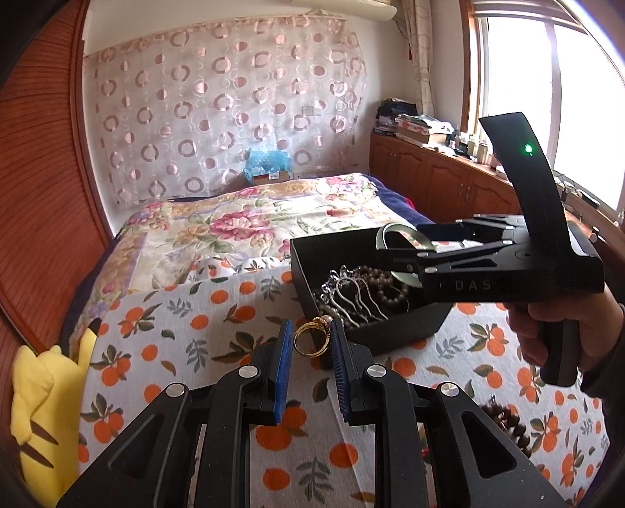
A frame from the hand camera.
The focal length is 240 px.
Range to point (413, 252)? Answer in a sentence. From where the picture was taken, point (413, 252) is about 15.9 cm away.
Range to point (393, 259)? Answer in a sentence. From where the picture was taken, point (393, 259) is about 17.0 cm away.
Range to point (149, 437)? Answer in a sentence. From where the picture was taken, point (149, 437) is about 4.4 cm away.
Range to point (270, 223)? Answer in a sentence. From where the picture was taken, point (270, 223) is about 98.8 cm away.
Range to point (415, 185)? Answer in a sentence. From where the picture was taken, point (415, 185) is about 165.7 cm away.
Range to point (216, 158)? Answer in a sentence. From where the picture was taken, point (216, 158) is about 168.6 cm away.
